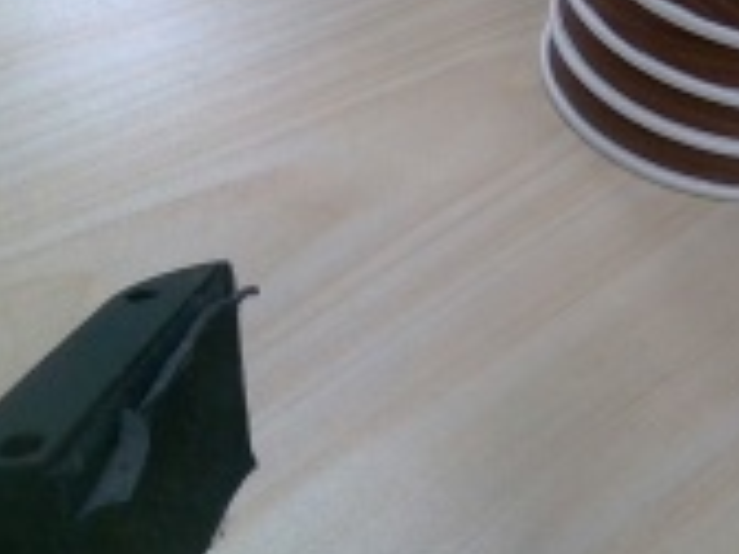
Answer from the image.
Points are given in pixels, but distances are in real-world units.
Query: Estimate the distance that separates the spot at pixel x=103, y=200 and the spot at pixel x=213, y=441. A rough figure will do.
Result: 5 inches
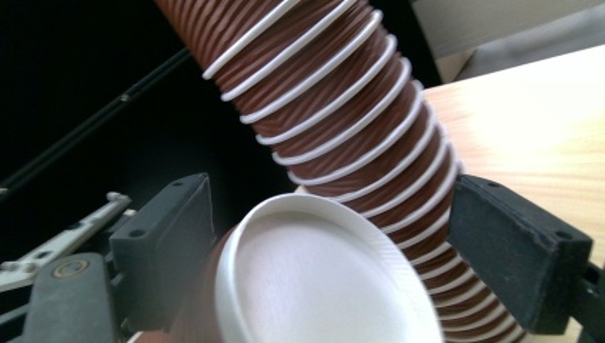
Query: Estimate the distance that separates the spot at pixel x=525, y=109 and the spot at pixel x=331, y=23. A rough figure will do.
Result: 15 inches
